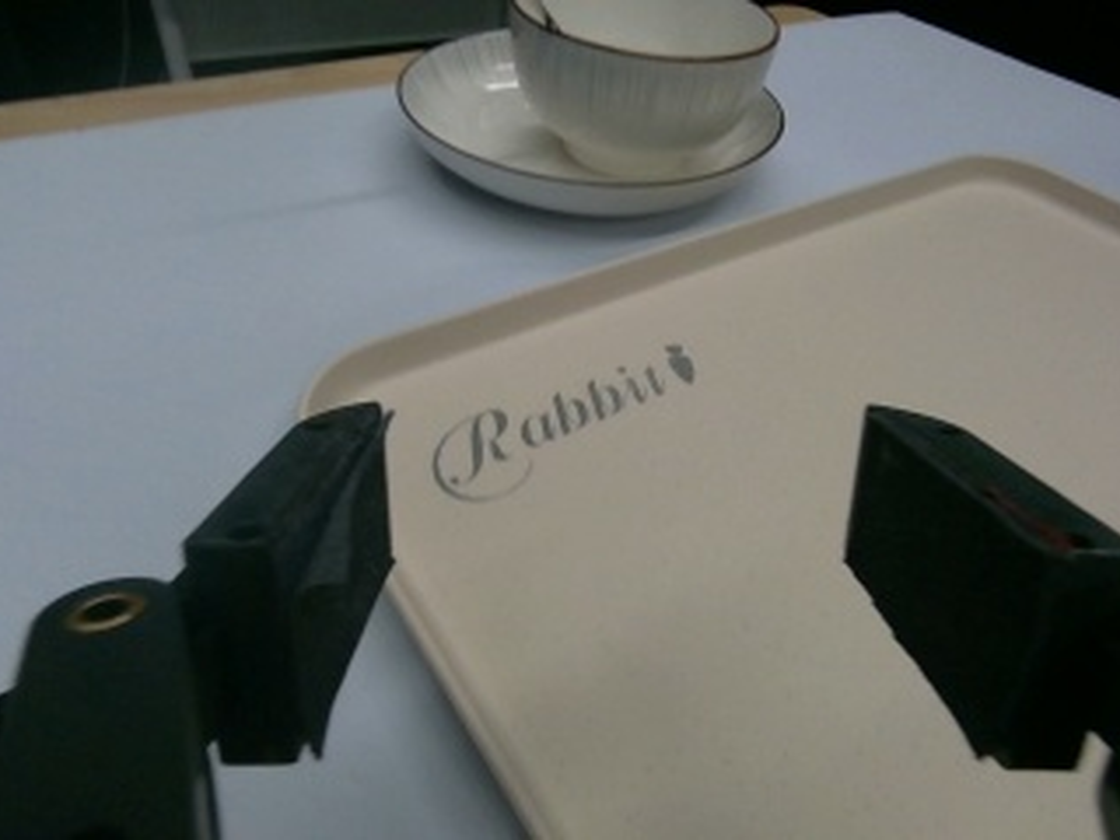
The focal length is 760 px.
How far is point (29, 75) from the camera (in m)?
1.342
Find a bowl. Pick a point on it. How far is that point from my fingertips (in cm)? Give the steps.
Where the fingertips would meet: pixel (614, 470), depth: about 11.4 cm
Bowl: pixel (638, 68), depth: about 28.7 cm
Forward = object depth - fingertip depth = 28.7 - 11.4 = 17.3 cm
Right of the fingertips: about 2.4 cm
Down from the fingertips: about -14.1 cm
Straight-line distance = sqrt(forward^2 + right^2 + down^2) = sqrt(17.3^2 + 2.4^2 + (-14.1)^2) = 22.4 cm
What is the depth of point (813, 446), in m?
0.241
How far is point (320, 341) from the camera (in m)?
0.264
